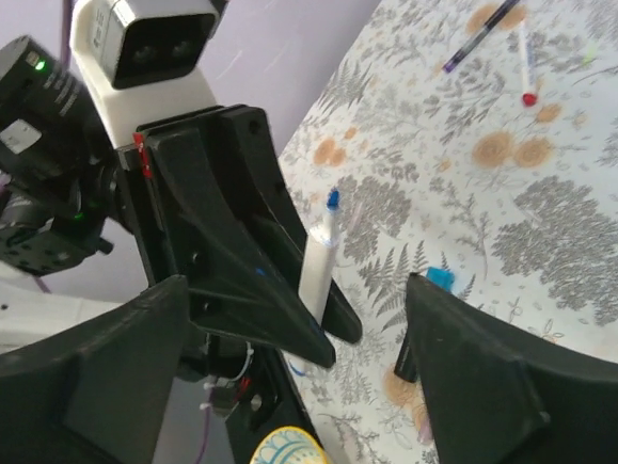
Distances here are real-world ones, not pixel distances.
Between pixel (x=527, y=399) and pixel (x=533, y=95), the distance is 38.6 centimeters.
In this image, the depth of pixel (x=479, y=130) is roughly 42.5 centimeters.
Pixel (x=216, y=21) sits 17.3 centimeters from the camera.
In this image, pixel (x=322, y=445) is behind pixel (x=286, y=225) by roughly 23.0 centimeters.
